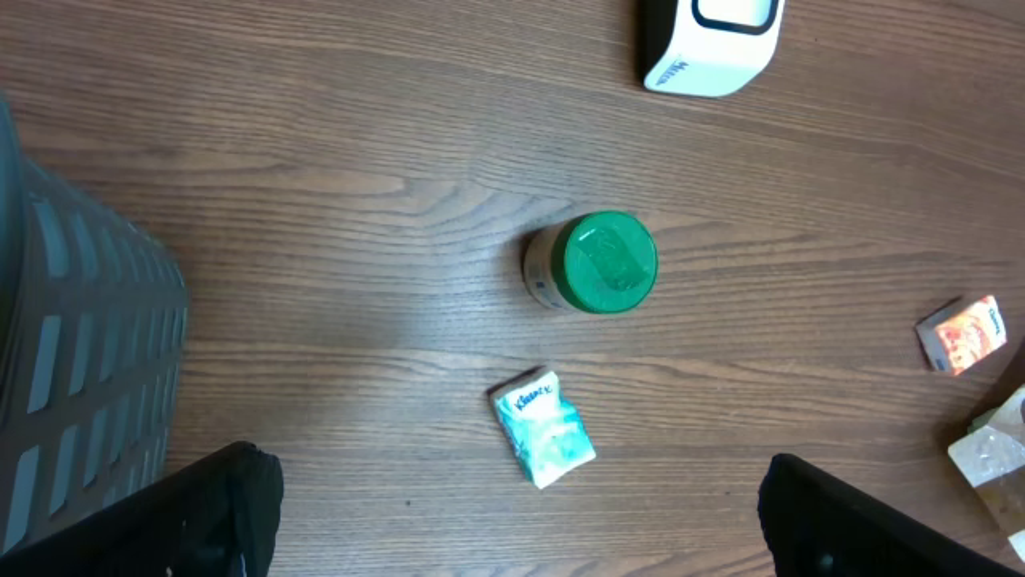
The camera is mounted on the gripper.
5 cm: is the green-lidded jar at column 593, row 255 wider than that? Yes
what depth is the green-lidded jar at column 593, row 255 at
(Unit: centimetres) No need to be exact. 32 cm
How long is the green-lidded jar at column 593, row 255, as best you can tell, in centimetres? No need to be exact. 9 cm
